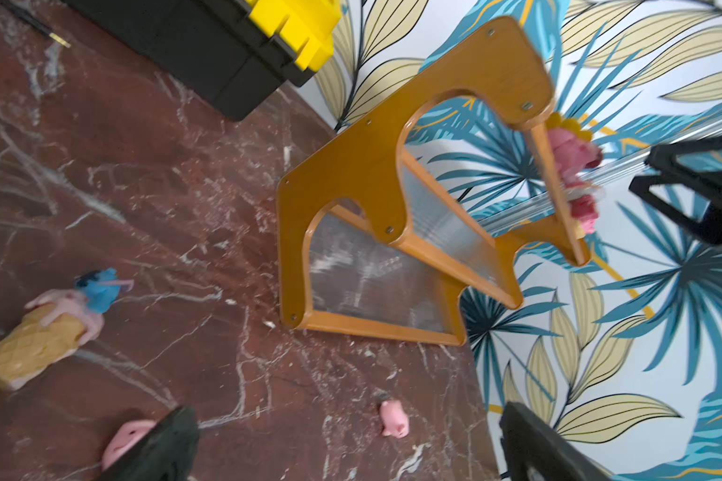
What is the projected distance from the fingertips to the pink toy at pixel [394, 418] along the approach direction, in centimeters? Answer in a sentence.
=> The pink toy at pixel [394, 418] is 21.1 centimetres ahead.
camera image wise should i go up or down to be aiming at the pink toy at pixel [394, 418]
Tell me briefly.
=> Down, as the camera sees it.
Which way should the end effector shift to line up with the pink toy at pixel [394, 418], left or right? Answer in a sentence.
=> The answer is right.
